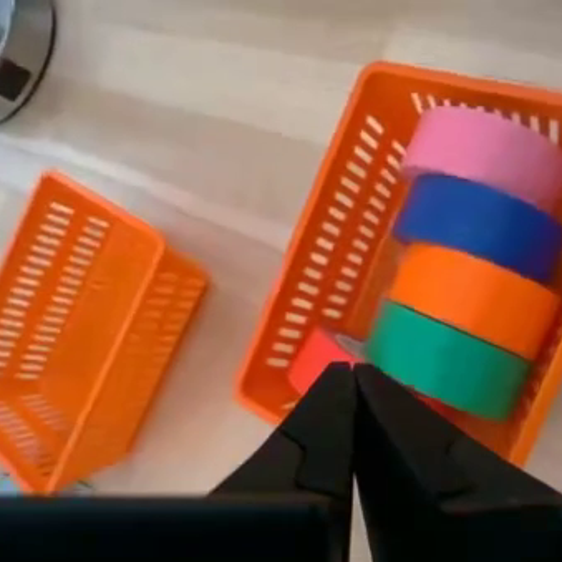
- In the wrist camera's frame, what's the left/right, up/down and forward/back translation from the small orange basket at column 96, row 290 to the tape at column 461, row 216? Give it in cm.
= right by 19.0, up by 2.4, back by 15.9
- Compared with 5 centimetres, is the tape narrower? Return a boolean.
= True
